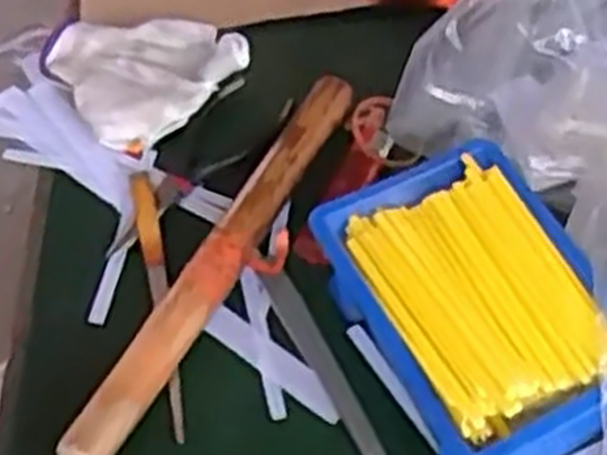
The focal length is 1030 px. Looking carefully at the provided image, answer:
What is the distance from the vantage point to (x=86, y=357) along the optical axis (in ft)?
1.640

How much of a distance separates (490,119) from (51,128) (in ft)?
0.801

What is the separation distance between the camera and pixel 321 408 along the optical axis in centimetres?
47.3

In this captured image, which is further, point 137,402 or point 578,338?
point 137,402

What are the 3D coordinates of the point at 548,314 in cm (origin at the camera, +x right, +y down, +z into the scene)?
(10.2, 3.7, 42.2)

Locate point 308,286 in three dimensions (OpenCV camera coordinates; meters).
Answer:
(0.003, 0.029, 0.510)

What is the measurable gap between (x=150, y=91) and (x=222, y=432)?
0.205 meters

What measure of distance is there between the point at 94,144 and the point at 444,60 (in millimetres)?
202

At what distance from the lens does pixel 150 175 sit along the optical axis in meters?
0.570

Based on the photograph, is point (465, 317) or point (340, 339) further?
point (340, 339)

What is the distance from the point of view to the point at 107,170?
574mm

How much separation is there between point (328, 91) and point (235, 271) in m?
0.120

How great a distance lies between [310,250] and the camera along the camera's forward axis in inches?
21.11

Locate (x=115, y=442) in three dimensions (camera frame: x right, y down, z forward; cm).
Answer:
(-8.1, 9.4, 47.0)

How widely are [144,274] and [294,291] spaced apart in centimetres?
7.5

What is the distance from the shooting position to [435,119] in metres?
0.539

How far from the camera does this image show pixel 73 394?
18.97 inches

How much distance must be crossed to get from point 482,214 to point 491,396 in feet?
0.313

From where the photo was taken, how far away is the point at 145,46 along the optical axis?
0.606 metres

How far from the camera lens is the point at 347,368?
0.485m

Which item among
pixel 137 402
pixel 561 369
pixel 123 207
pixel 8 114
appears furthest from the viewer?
pixel 8 114

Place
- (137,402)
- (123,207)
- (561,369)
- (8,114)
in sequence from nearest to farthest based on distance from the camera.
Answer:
1. (561,369)
2. (137,402)
3. (123,207)
4. (8,114)
